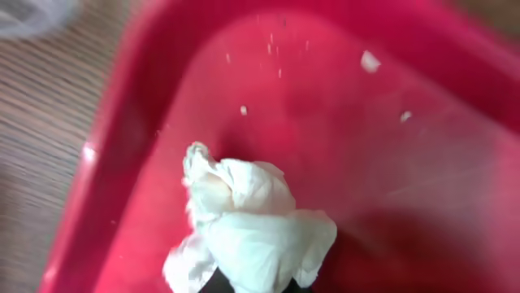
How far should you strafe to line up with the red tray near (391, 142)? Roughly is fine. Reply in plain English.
Taken left-right from the claw, the red tray near (391, 142) is located 5 cm to the right.
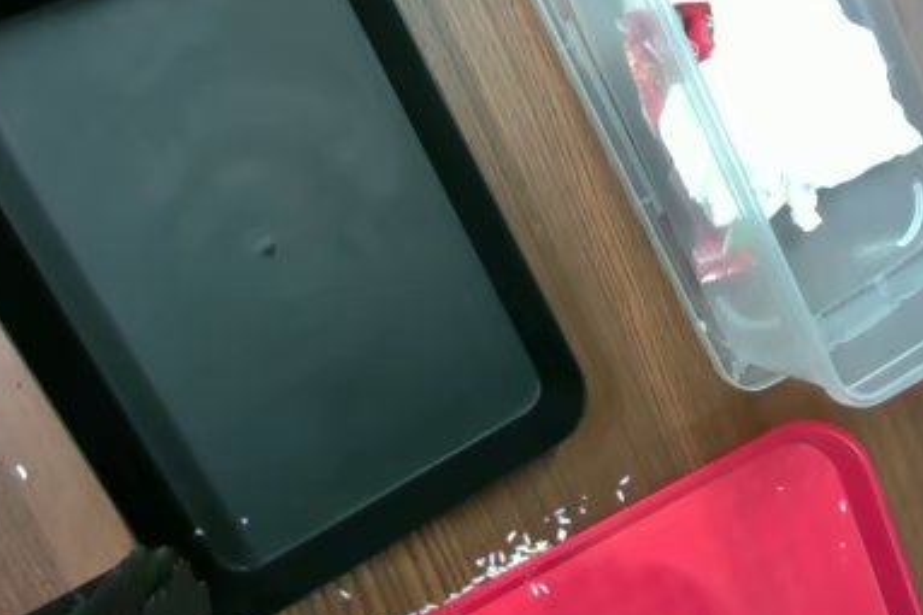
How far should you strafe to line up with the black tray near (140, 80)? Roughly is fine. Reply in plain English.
Taken left-right from the claw, the black tray near (140, 80) is located 19 cm to the left.
